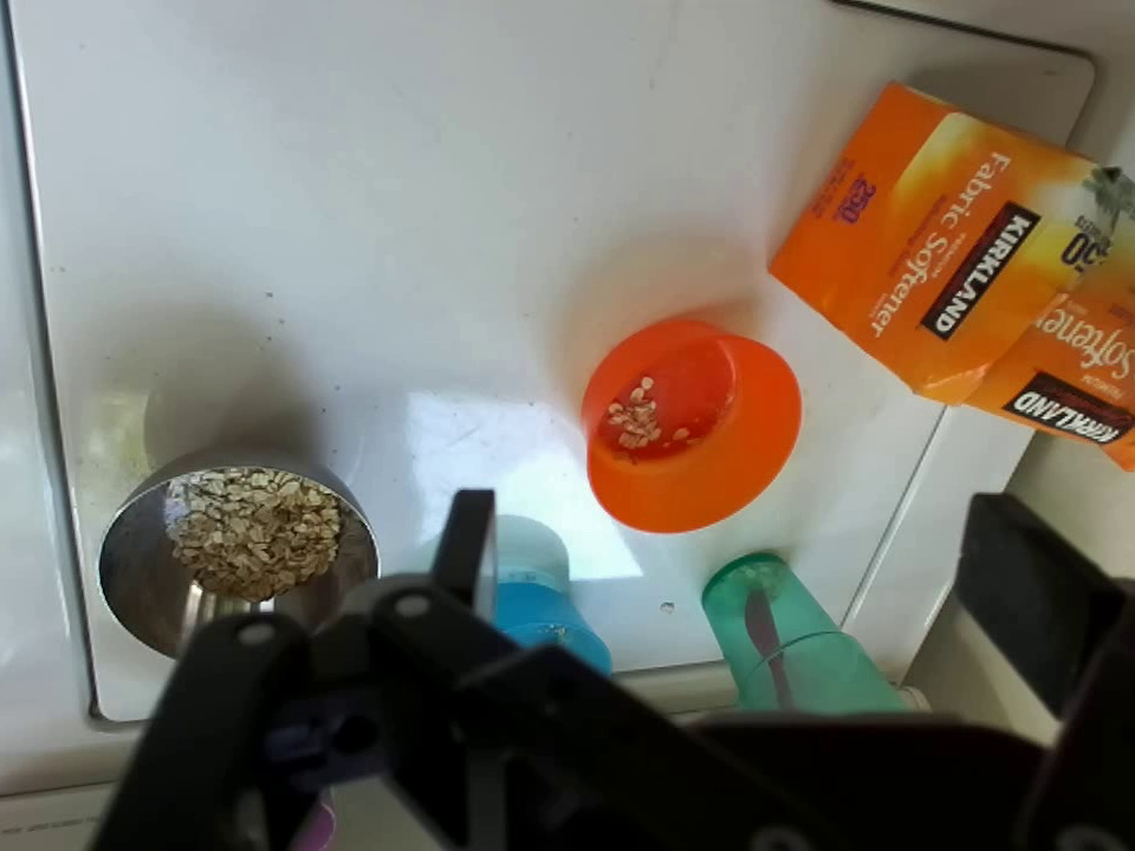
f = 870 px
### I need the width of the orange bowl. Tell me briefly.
11.3 centimetres wide.

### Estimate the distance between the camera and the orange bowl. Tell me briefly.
Around 47.6 centimetres.

